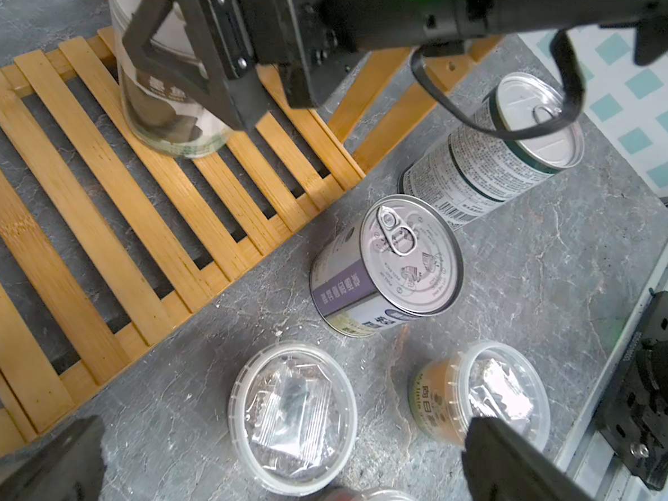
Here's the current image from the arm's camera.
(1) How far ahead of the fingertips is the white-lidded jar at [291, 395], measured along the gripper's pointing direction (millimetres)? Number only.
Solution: 80
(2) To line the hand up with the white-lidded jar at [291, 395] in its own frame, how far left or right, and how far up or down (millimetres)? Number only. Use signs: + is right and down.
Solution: (6, 77)
